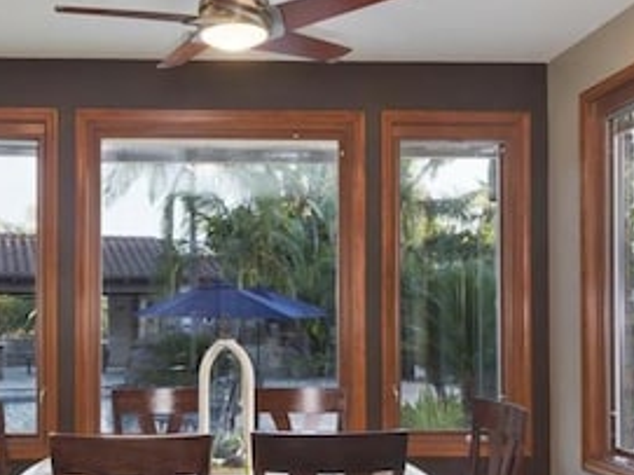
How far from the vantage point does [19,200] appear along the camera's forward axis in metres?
4.53

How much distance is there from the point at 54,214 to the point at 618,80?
9.75ft

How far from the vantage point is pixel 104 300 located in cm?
457

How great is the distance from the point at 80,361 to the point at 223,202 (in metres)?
1.22

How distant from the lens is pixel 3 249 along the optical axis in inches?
176

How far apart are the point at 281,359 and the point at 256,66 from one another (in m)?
1.67

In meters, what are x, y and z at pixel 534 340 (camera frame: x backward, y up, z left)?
(-4.87, -0.60, -1.22)

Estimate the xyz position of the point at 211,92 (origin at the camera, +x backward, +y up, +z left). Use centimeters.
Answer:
(-472, 82, 61)

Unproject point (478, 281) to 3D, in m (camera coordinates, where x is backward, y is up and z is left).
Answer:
(-4.94, -0.27, -0.92)

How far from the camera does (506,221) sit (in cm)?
496

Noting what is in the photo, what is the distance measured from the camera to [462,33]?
4466mm

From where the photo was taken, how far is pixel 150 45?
4.39m

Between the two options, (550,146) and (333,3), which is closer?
(333,3)

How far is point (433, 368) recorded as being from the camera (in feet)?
15.8

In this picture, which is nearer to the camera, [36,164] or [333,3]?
[333,3]

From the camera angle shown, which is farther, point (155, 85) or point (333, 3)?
point (155, 85)

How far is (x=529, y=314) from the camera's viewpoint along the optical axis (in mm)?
4877

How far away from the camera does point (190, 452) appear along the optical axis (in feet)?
7.62

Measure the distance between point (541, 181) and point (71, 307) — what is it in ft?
9.11

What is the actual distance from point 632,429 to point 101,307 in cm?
284

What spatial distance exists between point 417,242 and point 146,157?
1.63 m
